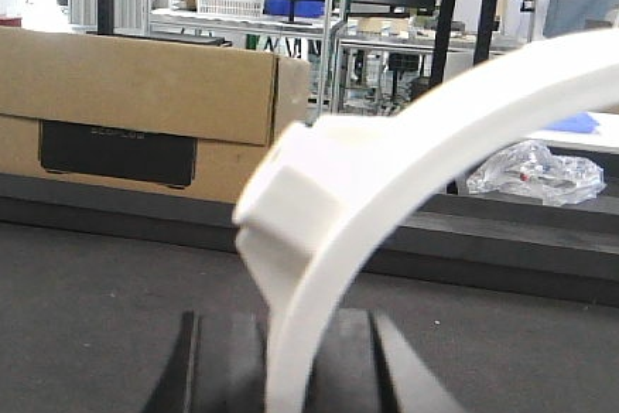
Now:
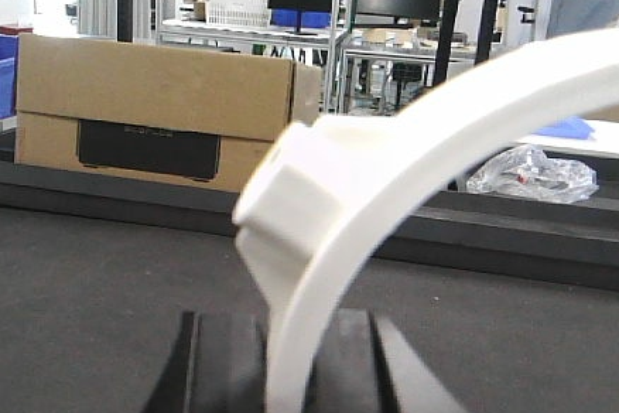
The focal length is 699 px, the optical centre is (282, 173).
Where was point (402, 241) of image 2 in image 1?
[397, 254]
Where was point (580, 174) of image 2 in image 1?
[587, 172]
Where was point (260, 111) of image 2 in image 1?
[241, 110]
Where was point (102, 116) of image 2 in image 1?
[65, 117]
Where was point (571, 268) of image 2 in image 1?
[584, 283]
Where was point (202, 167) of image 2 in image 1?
[177, 173]
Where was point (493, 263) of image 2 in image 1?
[498, 279]
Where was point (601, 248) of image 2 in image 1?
[618, 262]
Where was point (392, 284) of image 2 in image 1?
[385, 304]
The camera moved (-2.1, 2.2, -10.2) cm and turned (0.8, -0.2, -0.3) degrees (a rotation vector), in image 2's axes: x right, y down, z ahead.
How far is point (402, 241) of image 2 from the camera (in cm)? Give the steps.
In image 1: (397, 254)
Lens distortion: small
Without the rotation = (397, 254) rotated by (-0.8, 0.2, 0.3) degrees = (399, 265)
Parallax in y = 265 - 241 = 24 px
Pixels from centre = 265 - 173 = 92 px
Depth = (focal length · move down - pixels from centre · move ahead) / parallax = (699 · 2.2 - 92 · (-10.2)) / 24 = (1537.8 - (-938.4)) / 24 = 2476.2 / 24 = 103.2 cm
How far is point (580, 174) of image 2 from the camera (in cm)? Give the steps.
In image 1: (587, 172)
Lens distortion: small
Without the rotation = (587, 172) rotated by (-0.8, 0.2, 0.3) degrees = (590, 183)
Parallax in x = 590 - 580 = 10 px
Pixels from centre = 590 - 282 = 308 px
Depth = (focal length · move right - pixels from centre · move ahead) / parallax = (699 · (-2.1) - 308 · (-10.2)) / 10 = (-1467.9 - (-3141.6)) / 10 = 1673.7 / 10 = 167.4 cm
